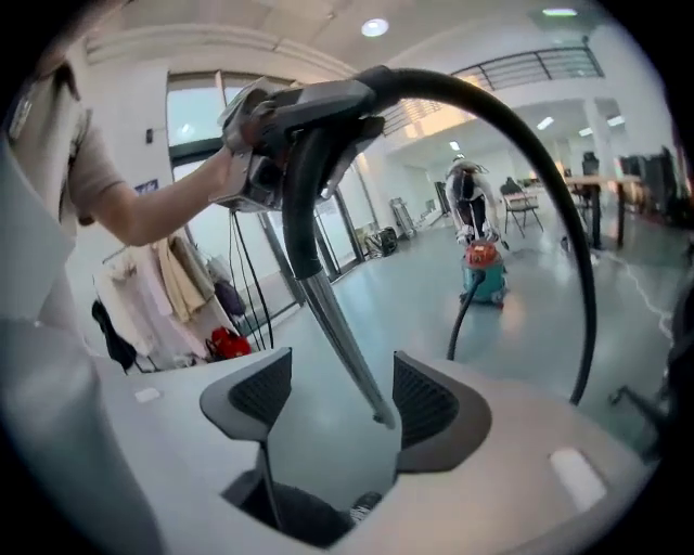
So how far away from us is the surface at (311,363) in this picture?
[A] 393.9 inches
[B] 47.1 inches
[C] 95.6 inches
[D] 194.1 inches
[B] 47.1 inches

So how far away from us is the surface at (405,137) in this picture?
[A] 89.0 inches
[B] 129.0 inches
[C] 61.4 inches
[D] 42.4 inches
[B] 129.0 inches

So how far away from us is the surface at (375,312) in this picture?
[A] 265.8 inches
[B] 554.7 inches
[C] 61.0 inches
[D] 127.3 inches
[C] 61.0 inches

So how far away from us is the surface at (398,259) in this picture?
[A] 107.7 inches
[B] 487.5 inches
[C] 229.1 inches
[A] 107.7 inches

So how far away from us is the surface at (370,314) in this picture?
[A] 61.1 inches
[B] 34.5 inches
[A] 61.1 inches

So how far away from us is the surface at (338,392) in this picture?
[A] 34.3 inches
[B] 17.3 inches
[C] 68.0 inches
[A] 34.3 inches

